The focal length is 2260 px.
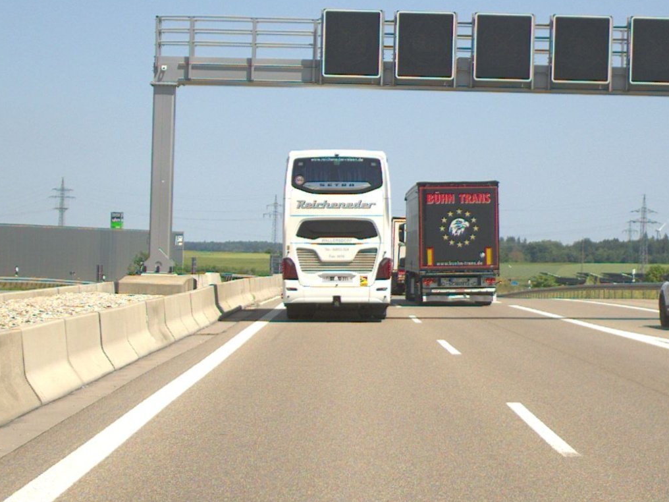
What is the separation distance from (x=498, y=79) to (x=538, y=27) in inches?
61.2

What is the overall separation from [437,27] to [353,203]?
5555mm

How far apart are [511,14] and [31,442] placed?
36.9m

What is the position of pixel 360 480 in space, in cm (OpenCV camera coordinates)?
(17, 152, 1507)

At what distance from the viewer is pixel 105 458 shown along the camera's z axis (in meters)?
16.6

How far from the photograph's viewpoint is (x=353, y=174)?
2016 inches

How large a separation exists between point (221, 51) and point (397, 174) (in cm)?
606

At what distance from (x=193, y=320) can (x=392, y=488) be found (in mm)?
27191

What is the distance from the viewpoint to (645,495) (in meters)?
14.2

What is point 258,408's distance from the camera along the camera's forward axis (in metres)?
21.9

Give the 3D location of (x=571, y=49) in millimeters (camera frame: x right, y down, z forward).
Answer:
(5623, -4757, 53579)

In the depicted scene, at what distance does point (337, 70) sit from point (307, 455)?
37509 mm

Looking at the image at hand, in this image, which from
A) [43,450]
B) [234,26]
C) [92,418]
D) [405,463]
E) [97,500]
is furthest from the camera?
[234,26]

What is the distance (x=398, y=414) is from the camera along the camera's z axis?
21061mm

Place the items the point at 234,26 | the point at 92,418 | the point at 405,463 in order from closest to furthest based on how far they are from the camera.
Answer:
the point at 405,463 → the point at 92,418 → the point at 234,26

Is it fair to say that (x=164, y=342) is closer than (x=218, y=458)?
No

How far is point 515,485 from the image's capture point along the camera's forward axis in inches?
581

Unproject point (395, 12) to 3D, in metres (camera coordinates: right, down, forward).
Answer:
(1.45, -5.63, 53.78)

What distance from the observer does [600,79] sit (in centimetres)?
5397

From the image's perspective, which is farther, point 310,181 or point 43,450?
point 310,181

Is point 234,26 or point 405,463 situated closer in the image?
point 405,463

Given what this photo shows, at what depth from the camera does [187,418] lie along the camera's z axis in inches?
811

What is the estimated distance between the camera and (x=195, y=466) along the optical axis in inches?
633
